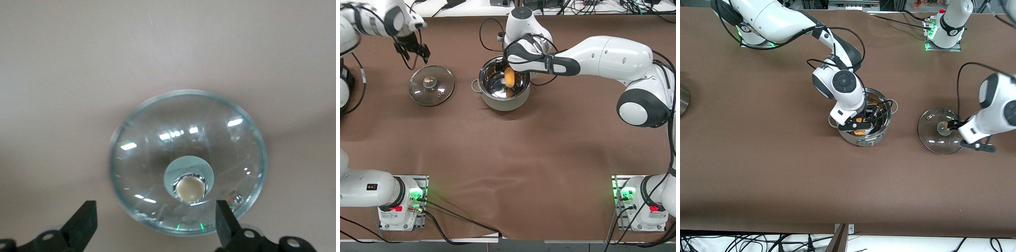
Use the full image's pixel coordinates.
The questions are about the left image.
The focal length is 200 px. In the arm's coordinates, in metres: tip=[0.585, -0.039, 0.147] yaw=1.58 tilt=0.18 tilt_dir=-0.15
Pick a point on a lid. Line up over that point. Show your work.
Lid: at (157, 157)
Spot straight below the gripper: (165, 144)
Gap right in the picture ≈ -0.012 m
Gap up in the picture ≈ -0.022 m
Picture right, in the arm's axes = (cos(yaw), sin(yaw)) = (cos(1.58), sin(1.58)) = (-0.009, 1.000)
Picture up, in the arm's axes = (-sin(yaw), cos(yaw)) = (-1.000, -0.009)
Move = gap right · picture right + gap up · picture up = -0.012 · (-0.009, 1.000) + (-0.022) · (-1.000, -0.009) = (0.022, -0.012) m
New position = tip + move = (0.585, -0.039) + (0.022, -0.012) = (0.607, -0.051) m
Distance to move = √(0.022² + (-0.012)²) = 0.025 m
Lined up before moving (within 0.02 m)? 0.025 ≥ 0.02, so no
